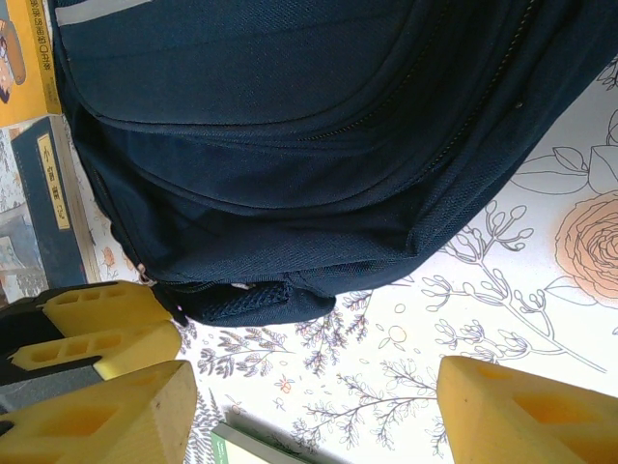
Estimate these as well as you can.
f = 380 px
Query: Discarding the one that sits lower in the picture, which of the yellow title label @ (x=50, y=169) or the book @ (x=235, y=447) is kept?
[1] the book [2] the yellow title label
Result: [2] the yellow title label
Query: Is 'go left' good advice for getting the gripper to the book @ (x=235, y=447), judging by the camera view?
[1] yes [2] no
Result: [1] yes
Query: If you crop this photo a little at a time from the bottom edge, which of the book @ (x=235, y=447) or the yellow title label @ (x=50, y=169) gets cut off first?
[1] the book [2] the yellow title label
Result: [1] the book
